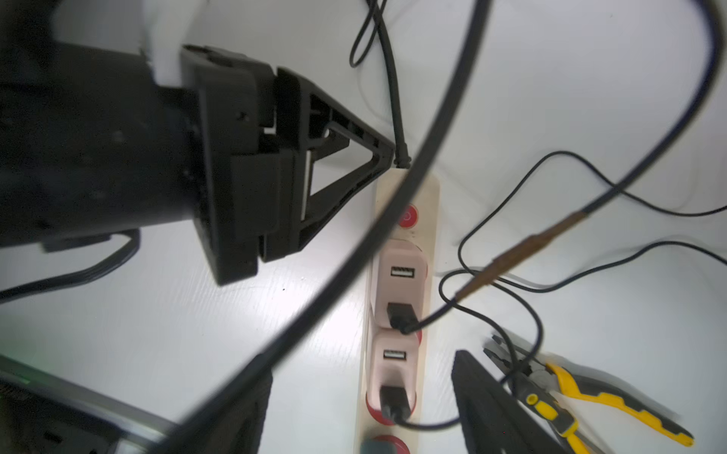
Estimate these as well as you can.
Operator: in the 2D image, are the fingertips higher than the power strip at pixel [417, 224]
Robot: no
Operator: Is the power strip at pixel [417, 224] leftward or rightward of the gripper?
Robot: right
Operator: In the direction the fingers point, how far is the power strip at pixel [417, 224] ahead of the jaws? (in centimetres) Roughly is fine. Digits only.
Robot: 11
